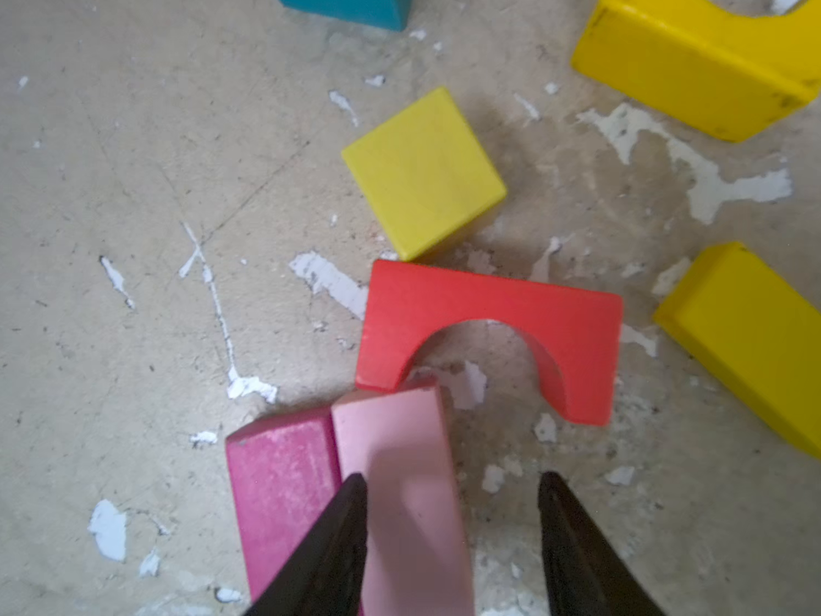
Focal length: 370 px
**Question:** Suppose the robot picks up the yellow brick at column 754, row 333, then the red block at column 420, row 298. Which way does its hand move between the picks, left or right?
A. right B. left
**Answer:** B

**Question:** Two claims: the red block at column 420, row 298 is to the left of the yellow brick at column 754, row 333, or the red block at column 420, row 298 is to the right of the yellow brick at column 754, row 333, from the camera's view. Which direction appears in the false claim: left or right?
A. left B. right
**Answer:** B

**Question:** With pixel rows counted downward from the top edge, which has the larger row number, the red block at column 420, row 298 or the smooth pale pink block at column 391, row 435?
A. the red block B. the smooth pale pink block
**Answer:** B

